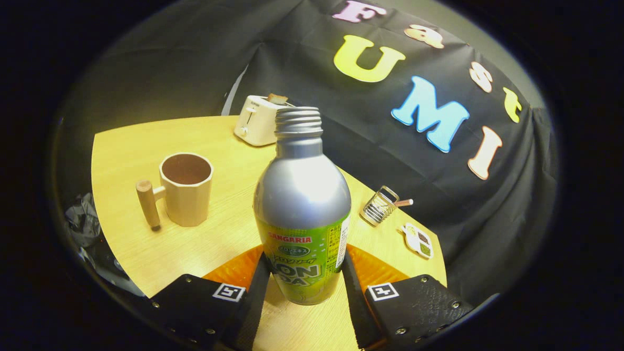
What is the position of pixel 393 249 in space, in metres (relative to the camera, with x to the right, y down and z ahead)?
(0.219, 0.224, 0.383)

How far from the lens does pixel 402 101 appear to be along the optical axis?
2.067 ft

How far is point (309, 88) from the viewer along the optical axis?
785 mm

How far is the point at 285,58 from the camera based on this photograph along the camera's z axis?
776mm

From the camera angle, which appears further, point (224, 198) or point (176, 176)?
point (224, 198)

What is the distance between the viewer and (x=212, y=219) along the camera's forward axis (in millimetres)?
266

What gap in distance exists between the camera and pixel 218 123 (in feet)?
2.157

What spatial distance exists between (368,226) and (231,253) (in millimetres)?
349

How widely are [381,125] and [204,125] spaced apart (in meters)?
0.760

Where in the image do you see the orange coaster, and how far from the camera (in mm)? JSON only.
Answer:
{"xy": [236, 269], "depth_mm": 93}

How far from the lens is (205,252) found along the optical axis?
20.5cm

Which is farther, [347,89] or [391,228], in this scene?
[347,89]

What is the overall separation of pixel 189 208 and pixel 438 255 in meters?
0.728

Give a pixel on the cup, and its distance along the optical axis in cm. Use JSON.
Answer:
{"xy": [186, 188], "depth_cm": 18.3}

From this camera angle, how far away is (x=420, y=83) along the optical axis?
0.566 m

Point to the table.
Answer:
(123, 155)

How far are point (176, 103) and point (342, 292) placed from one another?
1151 mm

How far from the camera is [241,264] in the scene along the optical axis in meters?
0.100

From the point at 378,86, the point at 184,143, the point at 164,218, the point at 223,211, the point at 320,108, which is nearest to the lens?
the point at 164,218

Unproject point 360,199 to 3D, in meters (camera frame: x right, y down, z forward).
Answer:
(0.160, 0.090, 0.550)
